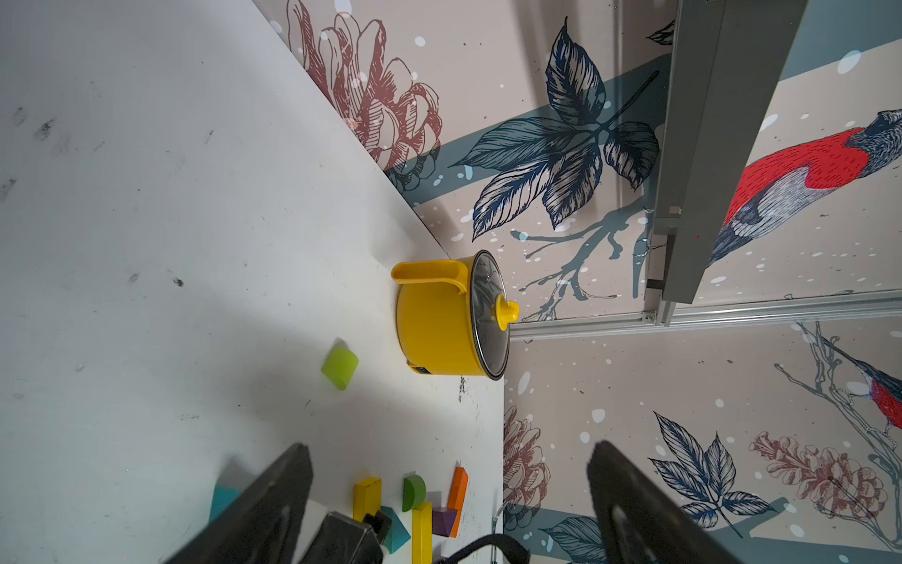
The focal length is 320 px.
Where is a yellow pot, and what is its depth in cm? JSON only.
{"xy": [455, 310], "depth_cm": 39.8}
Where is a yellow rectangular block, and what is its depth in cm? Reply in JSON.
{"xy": [368, 490], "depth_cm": 33.8}
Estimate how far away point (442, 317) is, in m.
0.408
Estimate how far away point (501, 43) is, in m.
0.358
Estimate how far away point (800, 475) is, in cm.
59.7
